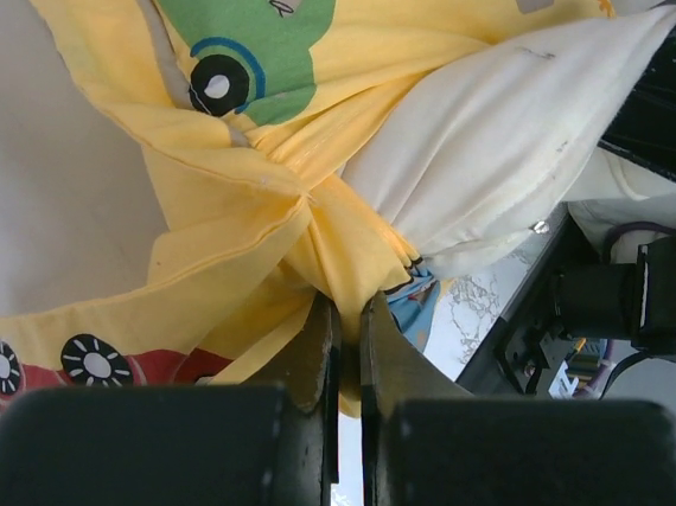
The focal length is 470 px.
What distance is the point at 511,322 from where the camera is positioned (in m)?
0.366

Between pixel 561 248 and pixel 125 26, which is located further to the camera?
pixel 561 248

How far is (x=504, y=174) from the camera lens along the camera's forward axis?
0.126 m

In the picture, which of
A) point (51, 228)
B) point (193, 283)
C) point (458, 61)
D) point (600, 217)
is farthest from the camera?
point (600, 217)

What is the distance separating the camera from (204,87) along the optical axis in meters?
0.120

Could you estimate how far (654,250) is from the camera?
322mm

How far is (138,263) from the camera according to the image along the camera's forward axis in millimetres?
206

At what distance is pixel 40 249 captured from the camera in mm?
185

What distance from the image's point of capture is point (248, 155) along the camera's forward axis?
0.380 ft

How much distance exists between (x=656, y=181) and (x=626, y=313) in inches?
7.64

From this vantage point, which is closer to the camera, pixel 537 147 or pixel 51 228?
pixel 537 147

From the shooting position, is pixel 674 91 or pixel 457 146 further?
pixel 674 91

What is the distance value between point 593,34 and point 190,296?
5.40 inches

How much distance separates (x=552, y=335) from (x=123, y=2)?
1.258 ft

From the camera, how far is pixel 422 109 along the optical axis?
0.421ft

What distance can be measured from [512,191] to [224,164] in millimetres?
78

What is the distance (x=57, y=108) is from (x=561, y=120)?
18.9cm

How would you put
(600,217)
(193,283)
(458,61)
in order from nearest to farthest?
1. (193,283)
2. (458,61)
3. (600,217)

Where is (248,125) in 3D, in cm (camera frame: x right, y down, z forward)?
(-2.3, -3.4, 12.2)

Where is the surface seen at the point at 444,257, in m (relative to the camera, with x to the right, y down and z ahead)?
(0.032, 0.001, 0.139)

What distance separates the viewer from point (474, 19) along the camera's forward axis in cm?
15.6

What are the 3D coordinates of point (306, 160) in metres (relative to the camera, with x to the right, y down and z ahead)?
(-0.008, -0.024, 0.122)

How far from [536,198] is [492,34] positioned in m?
0.069
